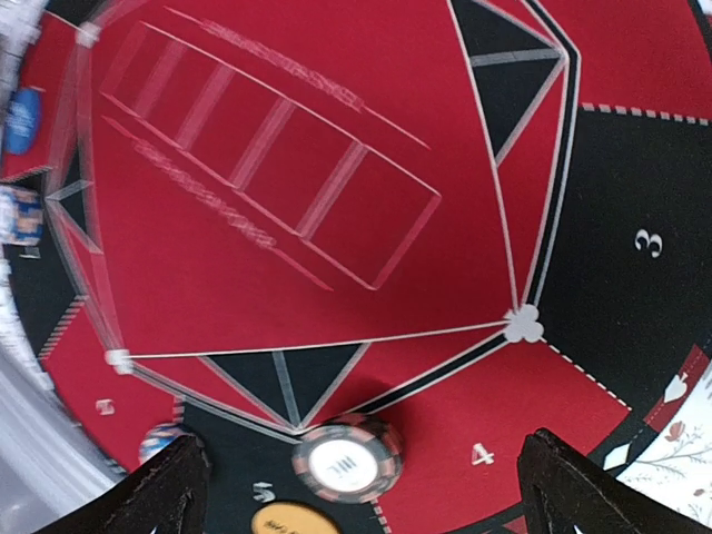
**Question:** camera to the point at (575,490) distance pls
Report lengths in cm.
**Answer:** 6.5 cm

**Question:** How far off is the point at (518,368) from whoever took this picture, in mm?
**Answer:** 139 mm

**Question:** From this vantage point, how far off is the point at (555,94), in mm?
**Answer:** 124 mm

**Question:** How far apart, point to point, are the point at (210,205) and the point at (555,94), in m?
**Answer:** 0.152 m

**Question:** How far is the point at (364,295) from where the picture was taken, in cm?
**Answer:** 14.9 cm

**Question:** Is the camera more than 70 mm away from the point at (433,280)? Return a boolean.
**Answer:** True

